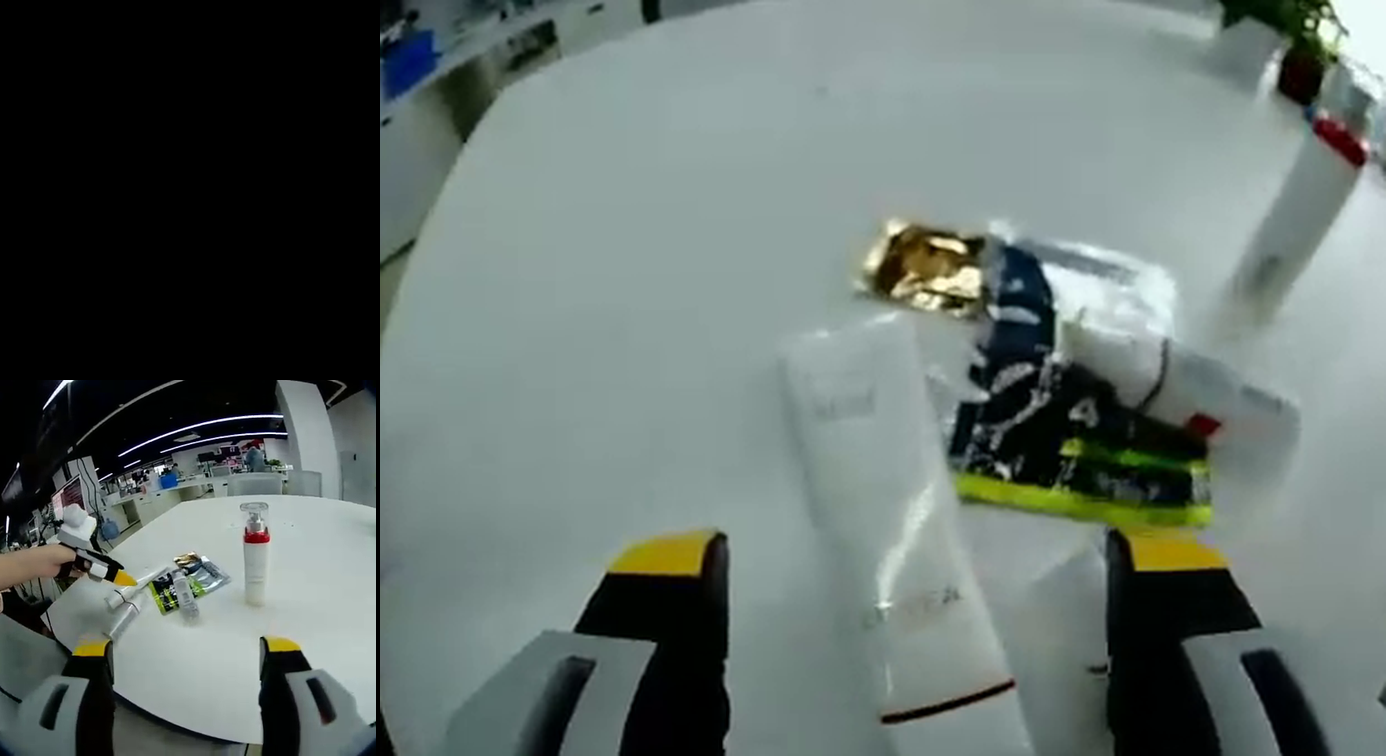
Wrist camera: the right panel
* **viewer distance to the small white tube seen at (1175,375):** 17 cm
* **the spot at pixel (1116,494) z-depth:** 17 cm
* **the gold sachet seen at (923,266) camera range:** 24 cm
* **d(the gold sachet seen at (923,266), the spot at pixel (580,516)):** 21 cm
